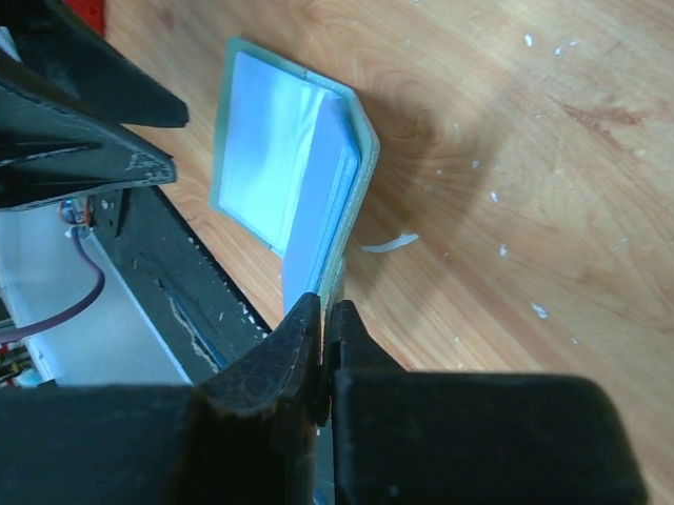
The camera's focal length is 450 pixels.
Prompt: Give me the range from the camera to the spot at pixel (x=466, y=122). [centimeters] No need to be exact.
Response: About 17 cm.

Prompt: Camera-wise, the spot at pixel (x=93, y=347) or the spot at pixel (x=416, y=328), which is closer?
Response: It looks like the spot at pixel (x=416, y=328) is nearer.

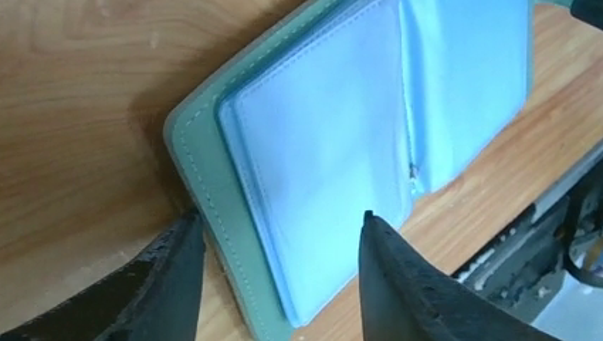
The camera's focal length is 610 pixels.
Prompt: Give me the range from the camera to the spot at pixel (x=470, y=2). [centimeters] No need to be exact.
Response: About 20 cm.

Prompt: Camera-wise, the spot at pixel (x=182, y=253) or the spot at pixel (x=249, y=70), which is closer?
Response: It looks like the spot at pixel (x=182, y=253) is nearer.

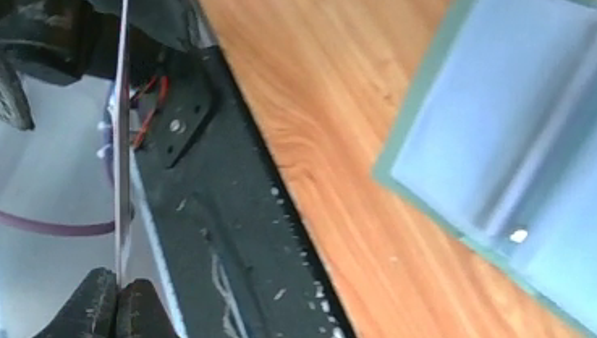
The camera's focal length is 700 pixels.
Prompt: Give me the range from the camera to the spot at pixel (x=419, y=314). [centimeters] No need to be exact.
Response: About 32 cm.

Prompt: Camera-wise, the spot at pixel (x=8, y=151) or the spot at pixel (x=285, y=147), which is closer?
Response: It looks like the spot at pixel (x=285, y=147) is nearer.

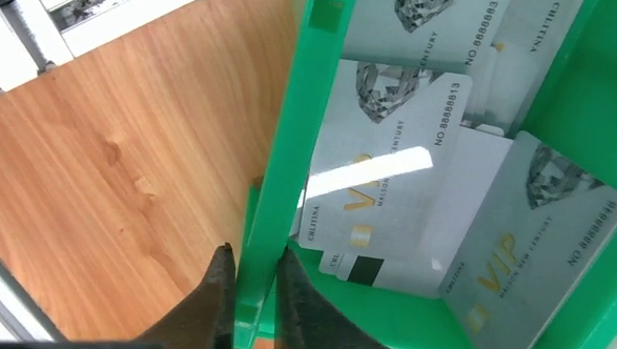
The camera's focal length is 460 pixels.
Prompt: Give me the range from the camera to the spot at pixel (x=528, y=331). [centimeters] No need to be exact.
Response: About 16 cm.

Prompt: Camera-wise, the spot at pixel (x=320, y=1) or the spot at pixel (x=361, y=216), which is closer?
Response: It looks like the spot at pixel (x=320, y=1) is nearer.

